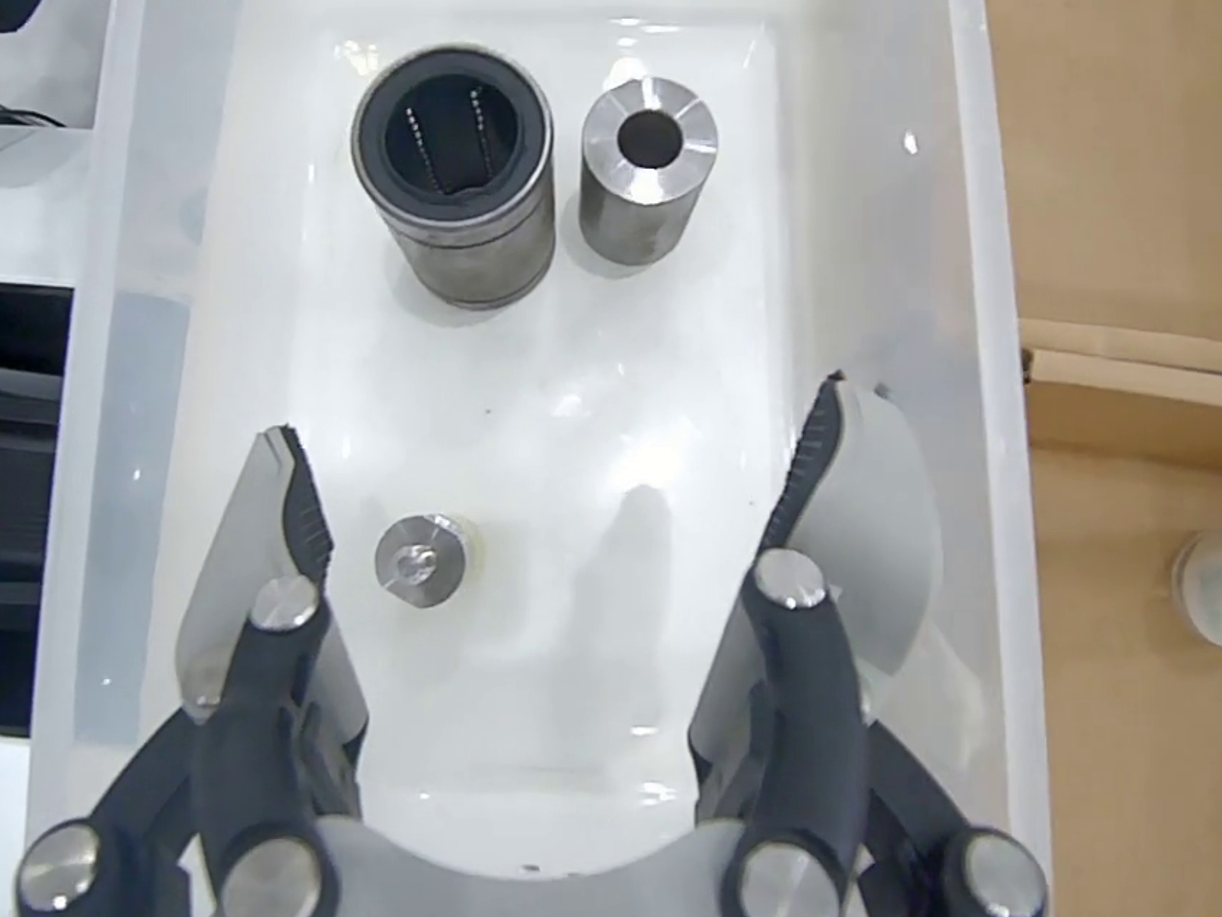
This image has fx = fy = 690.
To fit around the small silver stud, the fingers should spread 2.7 cm.
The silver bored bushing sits 19.2 cm from the camera.
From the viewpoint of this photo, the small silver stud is 19.1 cm away.
